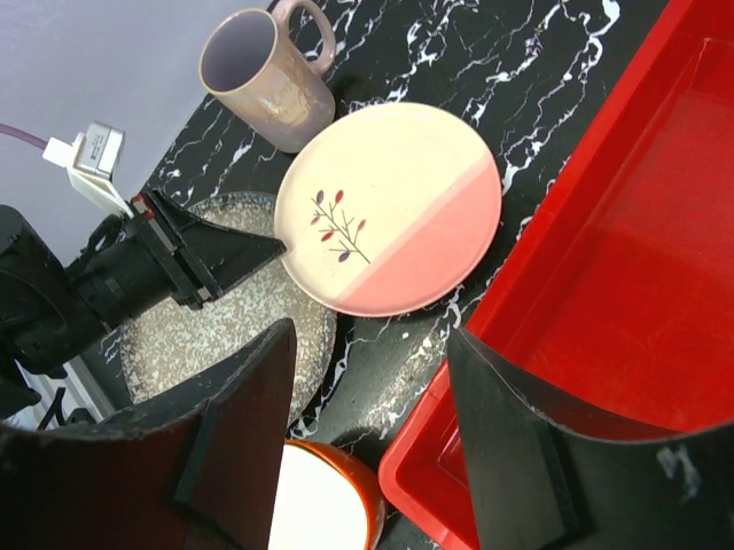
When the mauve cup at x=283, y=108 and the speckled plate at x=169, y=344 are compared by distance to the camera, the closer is the mauve cup.
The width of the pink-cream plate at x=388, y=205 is 205 millimeters.
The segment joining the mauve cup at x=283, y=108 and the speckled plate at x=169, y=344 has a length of 280 millimeters.
